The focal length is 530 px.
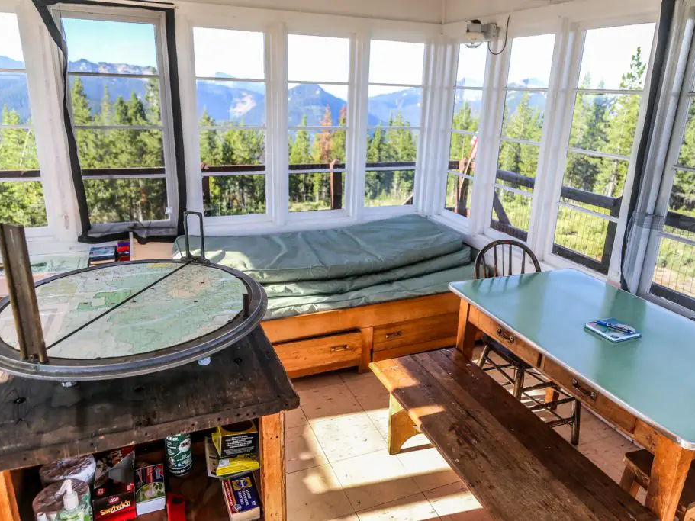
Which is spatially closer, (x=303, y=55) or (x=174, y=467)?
(x=174, y=467)

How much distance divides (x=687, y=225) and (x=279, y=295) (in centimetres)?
225

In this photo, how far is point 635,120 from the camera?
2.85 meters

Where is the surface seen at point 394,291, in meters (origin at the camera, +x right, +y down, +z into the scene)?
(0.30, 0.20, 3.43)

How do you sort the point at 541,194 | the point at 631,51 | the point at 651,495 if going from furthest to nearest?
the point at 541,194 → the point at 631,51 → the point at 651,495

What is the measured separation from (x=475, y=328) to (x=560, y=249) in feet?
3.75

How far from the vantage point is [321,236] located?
162 inches

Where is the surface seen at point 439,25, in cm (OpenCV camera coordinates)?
(75, -193, 434)

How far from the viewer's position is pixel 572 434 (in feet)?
8.66

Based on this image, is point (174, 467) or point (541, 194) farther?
point (541, 194)

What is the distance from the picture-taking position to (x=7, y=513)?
1.43 meters

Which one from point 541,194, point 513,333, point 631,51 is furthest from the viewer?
point 541,194

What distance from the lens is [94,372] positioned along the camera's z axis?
4.65 feet

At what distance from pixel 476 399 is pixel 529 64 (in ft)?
7.88

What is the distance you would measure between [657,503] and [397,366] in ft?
3.90

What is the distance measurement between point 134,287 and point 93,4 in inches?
90.6

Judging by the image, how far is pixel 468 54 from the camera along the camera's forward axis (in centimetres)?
418

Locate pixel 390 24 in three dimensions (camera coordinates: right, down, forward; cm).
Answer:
(34, -186, 418)

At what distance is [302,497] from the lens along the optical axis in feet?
7.84

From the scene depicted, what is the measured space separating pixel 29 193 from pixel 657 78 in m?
3.84

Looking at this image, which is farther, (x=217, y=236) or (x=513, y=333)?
(x=217, y=236)

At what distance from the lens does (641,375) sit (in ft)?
6.05

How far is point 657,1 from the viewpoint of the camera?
2.62m
